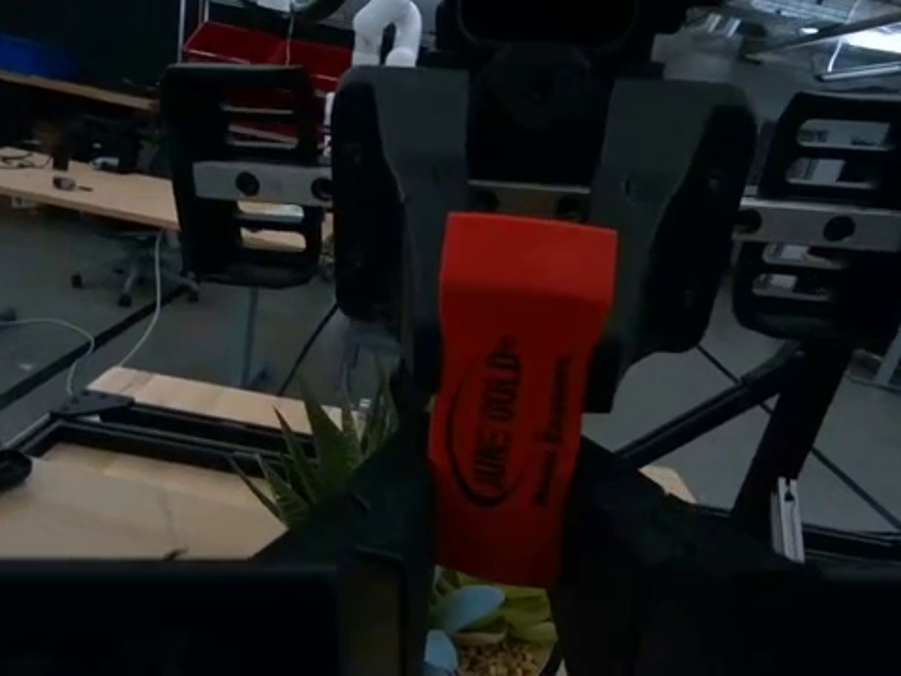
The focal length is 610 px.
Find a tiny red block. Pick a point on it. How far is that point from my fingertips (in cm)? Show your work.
Where the fingertips would meet: at (490, 450), depth ≈ 11.0 cm
Tiny red block: at (522, 393), depth ≈ 7.9 cm
Forward = object depth - fingertip depth = 7.9 - 11.0 = -3.1 cm
Right of the fingertips ≈ 0.1 cm
Down from the fingertips ≈ -1.3 cm
Total distance = sqrt(forward^2 + right^2 + down^2) = sqrt((-3.1)^2 + 0.1^2 + (-1.3)^2) = 3.4 cm
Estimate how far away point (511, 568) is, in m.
0.085
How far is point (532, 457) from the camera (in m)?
0.081
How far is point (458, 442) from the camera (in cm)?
8.1
